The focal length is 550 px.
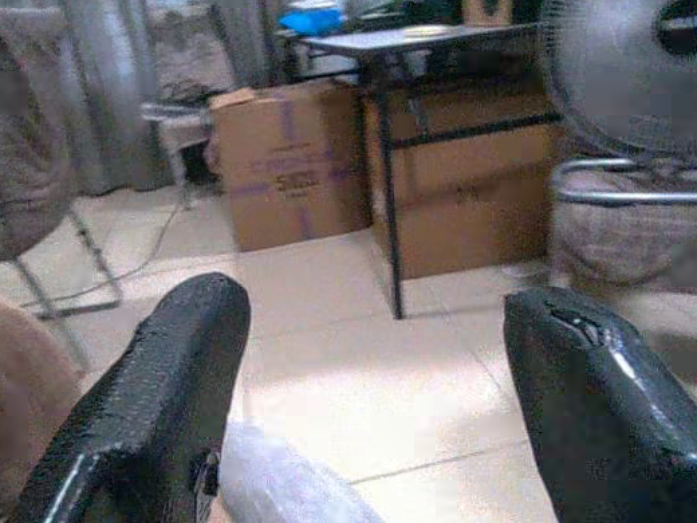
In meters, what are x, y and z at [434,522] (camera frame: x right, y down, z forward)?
(0.145, 0.437, 0.912)

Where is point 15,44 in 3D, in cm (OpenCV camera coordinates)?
(-67.1, -43.6, 107.8)

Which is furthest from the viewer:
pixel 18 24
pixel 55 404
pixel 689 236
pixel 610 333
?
pixel 18 24

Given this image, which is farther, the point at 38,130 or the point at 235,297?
the point at 38,130

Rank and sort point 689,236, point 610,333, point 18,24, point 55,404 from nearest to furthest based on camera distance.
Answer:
1. point 610,333
2. point 55,404
3. point 689,236
4. point 18,24

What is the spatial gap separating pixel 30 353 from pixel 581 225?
2.765ft

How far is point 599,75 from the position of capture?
95.7cm

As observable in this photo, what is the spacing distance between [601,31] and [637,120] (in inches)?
6.47

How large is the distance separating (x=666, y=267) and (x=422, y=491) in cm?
56.2

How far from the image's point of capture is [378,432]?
3.637 feet

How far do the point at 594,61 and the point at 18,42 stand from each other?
3.642 feet

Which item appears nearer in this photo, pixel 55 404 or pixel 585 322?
pixel 585 322

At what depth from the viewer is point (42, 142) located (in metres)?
1.232

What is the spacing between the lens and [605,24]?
0.920 meters

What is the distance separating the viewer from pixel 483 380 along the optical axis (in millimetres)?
1217

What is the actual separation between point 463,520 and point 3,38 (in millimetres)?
1243

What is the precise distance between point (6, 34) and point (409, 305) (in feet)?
3.682

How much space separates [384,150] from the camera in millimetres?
1291

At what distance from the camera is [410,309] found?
151.0 cm

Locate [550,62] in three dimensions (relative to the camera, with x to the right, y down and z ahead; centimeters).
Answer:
(37.5, -37.0, 102.4)

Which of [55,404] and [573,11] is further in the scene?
[573,11]

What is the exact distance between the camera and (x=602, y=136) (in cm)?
101.7

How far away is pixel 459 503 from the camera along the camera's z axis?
940 mm
